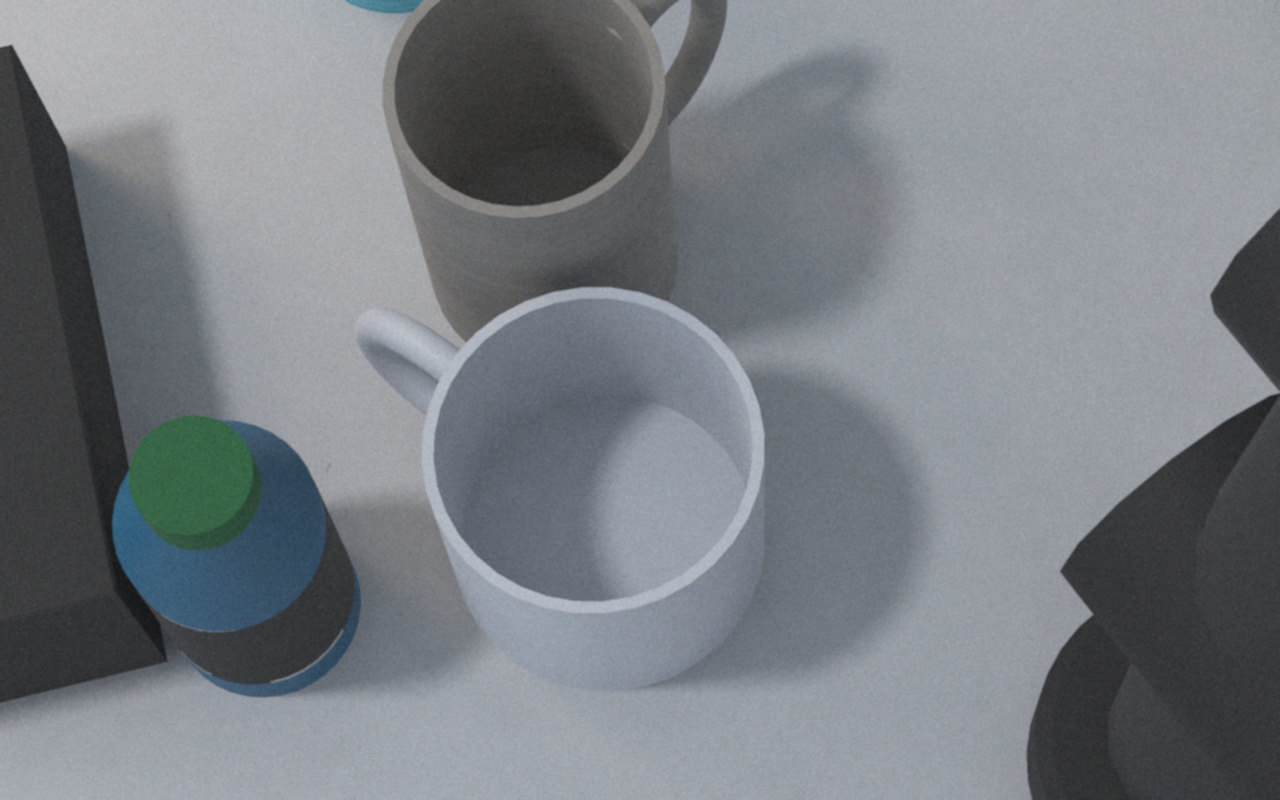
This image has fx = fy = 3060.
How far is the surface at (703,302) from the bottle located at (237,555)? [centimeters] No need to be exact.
18 centimetres.
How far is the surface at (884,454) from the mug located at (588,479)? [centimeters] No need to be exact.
8 centimetres.
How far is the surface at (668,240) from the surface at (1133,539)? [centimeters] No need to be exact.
22 centimetres.
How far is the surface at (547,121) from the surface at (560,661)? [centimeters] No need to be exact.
16 centimetres.
